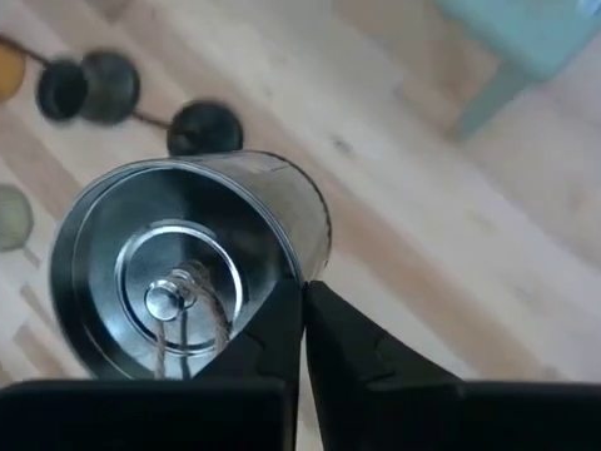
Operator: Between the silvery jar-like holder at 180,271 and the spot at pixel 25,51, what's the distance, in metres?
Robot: 0.39 m
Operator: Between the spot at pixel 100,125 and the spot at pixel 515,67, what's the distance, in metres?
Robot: 0.33 m
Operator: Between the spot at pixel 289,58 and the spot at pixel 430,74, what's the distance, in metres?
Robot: 0.11 m
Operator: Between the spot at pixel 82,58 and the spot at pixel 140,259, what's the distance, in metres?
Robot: 0.33 m
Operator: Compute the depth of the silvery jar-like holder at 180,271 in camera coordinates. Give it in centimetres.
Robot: 12 cm
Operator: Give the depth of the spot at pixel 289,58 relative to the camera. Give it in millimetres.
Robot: 327 mm
